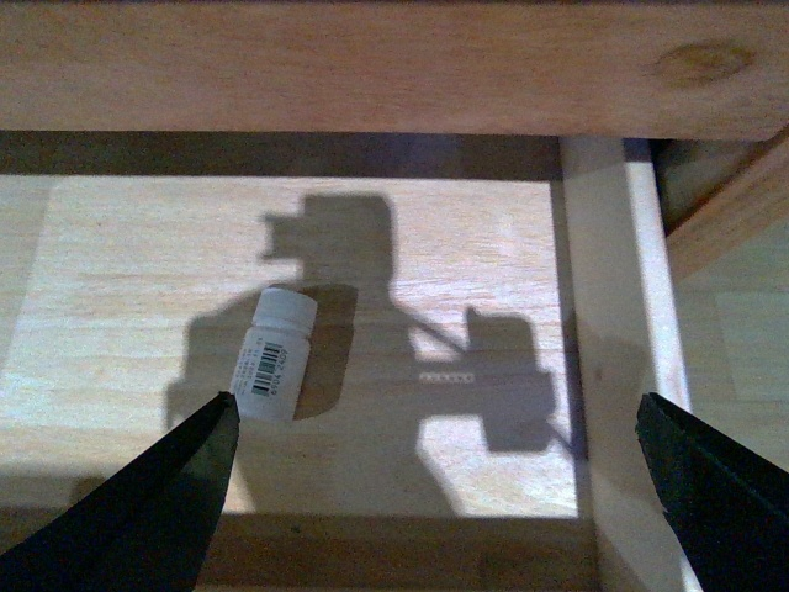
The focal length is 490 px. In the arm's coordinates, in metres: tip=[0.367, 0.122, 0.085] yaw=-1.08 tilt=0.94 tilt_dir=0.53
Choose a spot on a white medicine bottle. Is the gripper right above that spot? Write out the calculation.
White medicine bottle: pixel (275, 355)
Spot straight below the gripper: (425, 470)
Gap right in the image ≈ -0.064 m
Gap up in the image ≈ 0.043 m
Image right, in the arm's axes = (cos(yaw), sin(yaw)) = (cos(-1.08), sin(-1.08)) = (0.471, -0.882)
Image up, in the arm's axes = (-sin(yaw), cos(yaw)) = (0.882, 0.471)
Move = gap right * image right + gap up * image up = -0.064 * (0.471, -0.882) + 0.043 * (0.882, 0.471) = (0.008, 0.077) m
Goal = tip + move = (0.367, 0.122) + (0.008, 0.077) = (0.375, 0.199) m
Length of the move = sqrt(0.008^2 + 0.077^2) = 0.077 m
Lined up (within 0.02 m)? 0.077 >= 0.02, so no
